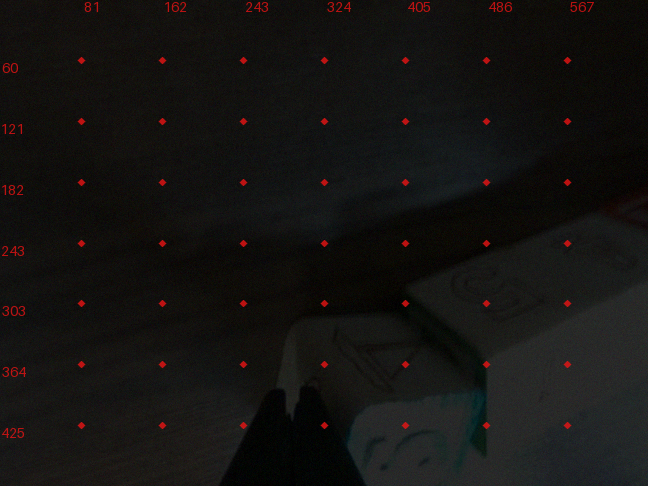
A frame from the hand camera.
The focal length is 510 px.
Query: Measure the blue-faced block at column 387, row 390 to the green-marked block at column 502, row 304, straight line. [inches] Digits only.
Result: 1.3
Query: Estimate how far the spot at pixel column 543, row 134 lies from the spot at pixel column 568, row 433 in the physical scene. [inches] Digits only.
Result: 4.4
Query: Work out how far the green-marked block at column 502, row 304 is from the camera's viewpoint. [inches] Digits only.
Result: 4.4
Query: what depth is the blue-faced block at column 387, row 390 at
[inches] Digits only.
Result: 3.7
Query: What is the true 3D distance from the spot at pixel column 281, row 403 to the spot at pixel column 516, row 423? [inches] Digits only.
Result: 2.1
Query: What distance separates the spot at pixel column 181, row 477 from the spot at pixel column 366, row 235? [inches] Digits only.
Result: 2.7
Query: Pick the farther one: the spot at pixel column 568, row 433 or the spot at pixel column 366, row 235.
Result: spot at pixel column 568, row 433
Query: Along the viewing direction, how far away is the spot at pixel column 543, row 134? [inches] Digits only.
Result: 4.9
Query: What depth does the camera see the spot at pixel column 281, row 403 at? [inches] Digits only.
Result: 3.3
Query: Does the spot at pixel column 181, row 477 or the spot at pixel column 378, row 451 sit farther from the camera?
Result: spot at pixel column 181, row 477
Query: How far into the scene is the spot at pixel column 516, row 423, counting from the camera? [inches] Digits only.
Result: 4.2
